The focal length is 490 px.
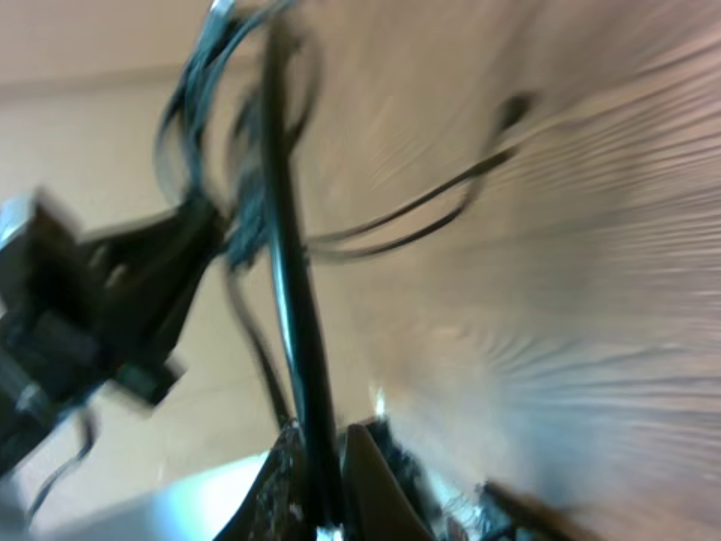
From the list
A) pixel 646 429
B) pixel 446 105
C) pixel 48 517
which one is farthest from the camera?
pixel 48 517

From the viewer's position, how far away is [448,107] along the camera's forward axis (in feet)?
1.522

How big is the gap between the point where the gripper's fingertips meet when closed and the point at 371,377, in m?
0.923

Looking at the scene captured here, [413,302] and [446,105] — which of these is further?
[413,302]

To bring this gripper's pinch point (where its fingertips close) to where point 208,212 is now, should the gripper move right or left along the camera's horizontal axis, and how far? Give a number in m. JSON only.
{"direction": "left", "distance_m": 0.077}

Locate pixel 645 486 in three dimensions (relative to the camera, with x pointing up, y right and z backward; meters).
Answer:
(-0.156, 0.206, -0.361)

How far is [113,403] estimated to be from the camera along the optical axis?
34.05 inches

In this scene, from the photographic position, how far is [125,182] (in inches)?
35.35

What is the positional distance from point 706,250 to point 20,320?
1.108ft

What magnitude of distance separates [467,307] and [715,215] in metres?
0.294

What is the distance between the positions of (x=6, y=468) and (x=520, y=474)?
0.474m

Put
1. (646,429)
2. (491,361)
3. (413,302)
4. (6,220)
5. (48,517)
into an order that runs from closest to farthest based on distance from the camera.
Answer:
(6,220) → (646,429) → (491,361) → (413,302) → (48,517)

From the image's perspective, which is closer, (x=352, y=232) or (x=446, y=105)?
(x=446, y=105)

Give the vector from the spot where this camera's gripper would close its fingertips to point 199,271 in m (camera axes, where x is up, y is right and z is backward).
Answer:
(0.034, -0.081, -0.159)

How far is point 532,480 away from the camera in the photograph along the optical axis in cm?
50.8

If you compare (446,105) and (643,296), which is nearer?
(643,296)

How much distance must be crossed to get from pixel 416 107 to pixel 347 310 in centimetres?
55.1

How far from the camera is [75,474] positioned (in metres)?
0.846

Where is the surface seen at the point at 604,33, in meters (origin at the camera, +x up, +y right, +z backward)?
(0.138, 0.142, -0.288)

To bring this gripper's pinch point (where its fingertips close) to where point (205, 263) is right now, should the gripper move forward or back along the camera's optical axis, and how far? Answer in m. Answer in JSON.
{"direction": "forward", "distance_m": 0.162}

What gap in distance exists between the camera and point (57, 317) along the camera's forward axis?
0.203m

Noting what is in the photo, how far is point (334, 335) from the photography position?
990 mm

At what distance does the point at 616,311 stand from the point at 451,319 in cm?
25.7

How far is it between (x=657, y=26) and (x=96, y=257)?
1.020 feet

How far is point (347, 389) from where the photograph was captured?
0.987m

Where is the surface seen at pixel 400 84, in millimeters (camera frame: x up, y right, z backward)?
(207, 44, -544)

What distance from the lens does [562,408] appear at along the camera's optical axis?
42.7 centimetres
